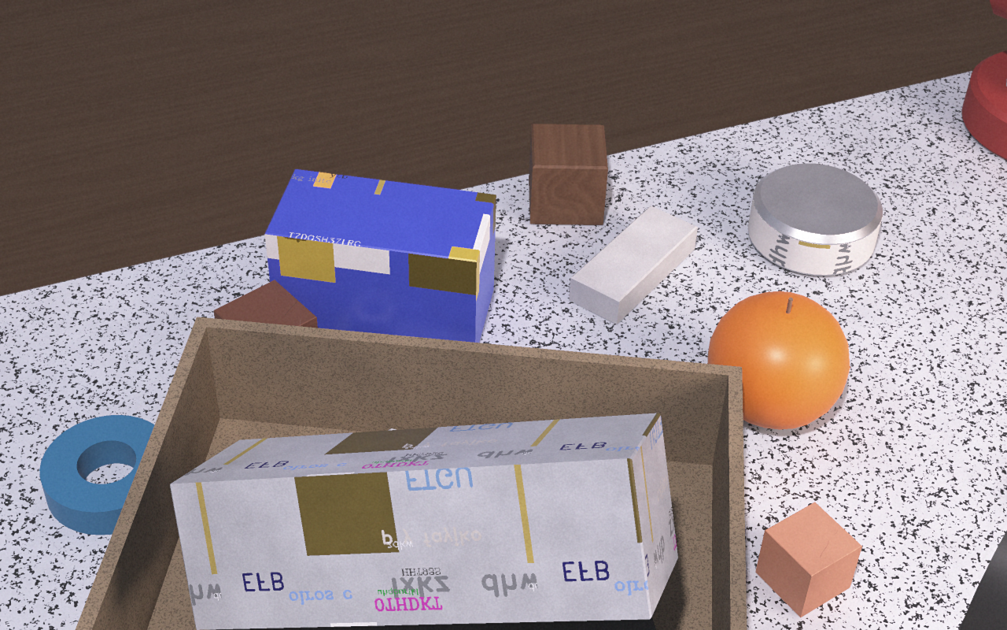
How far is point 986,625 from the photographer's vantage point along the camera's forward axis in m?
0.595

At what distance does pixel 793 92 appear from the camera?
2.521 m

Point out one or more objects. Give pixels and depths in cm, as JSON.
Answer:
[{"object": "can", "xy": [814, 220], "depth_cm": 95.7}, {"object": "box", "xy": [385, 255], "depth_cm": 86.0}]

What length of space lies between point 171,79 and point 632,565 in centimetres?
206.2

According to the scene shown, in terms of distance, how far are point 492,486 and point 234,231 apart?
165.6cm

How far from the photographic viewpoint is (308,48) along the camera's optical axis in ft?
8.484

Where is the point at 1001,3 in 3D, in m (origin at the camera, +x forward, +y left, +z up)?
(1.028, -0.347, 0.217)

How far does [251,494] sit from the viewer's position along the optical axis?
644 millimetres

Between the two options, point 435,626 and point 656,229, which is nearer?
point 435,626

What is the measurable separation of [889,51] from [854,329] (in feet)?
5.972

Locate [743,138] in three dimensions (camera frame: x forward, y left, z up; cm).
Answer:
(108.2, -17.6, 12.9)

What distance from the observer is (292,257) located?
2.867ft

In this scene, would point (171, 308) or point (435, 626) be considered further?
point (171, 308)

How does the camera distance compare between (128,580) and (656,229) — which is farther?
(656,229)

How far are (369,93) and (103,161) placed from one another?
1.493 feet

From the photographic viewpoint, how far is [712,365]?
0.796 meters

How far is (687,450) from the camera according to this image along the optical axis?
2.734ft

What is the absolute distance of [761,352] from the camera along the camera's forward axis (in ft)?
2.687
